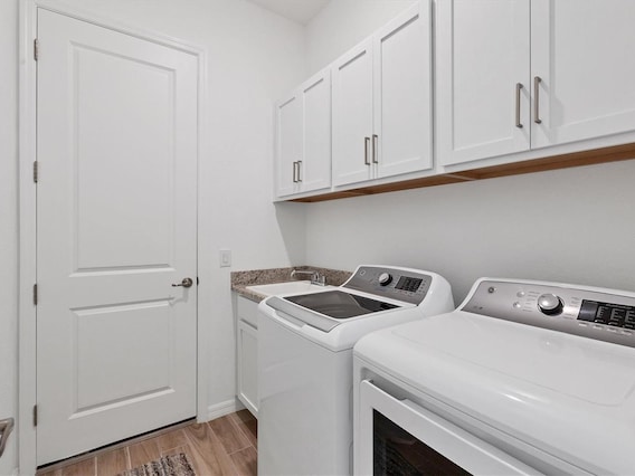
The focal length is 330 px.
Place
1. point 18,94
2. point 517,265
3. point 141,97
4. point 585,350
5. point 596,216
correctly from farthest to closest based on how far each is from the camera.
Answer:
point 141,97
point 18,94
point 517,265
point 596,216
point 585,350

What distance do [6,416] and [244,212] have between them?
1.55 meters

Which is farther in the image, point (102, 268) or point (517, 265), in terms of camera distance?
point (102, 268)

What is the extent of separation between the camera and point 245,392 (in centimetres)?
214

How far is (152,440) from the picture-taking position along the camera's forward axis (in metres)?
1.96

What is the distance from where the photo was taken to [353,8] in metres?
2.10

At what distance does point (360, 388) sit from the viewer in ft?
3.04

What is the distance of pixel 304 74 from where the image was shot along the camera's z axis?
2624 mm

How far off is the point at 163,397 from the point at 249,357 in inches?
22.9

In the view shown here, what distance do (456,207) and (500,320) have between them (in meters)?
0.62

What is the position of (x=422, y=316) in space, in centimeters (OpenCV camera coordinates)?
(41, 31, 128)

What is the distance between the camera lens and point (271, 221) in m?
2.47

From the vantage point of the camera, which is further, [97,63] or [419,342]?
[97,63]

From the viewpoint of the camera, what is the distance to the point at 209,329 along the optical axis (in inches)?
86.2

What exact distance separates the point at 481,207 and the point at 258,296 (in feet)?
4.10

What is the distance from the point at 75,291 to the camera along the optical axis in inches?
70.5

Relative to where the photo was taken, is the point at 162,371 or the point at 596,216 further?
the point at 162,371

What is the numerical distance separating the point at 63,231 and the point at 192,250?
26.6 inches

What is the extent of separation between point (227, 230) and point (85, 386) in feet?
3.90

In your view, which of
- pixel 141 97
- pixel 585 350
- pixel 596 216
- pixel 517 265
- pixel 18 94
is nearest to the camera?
pixel 585 350

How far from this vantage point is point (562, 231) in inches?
46.9

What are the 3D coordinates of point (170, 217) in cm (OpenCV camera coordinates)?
(-92, -13, 206)

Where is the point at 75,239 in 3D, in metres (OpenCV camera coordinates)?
(-1.32, 0.01, 1.79)
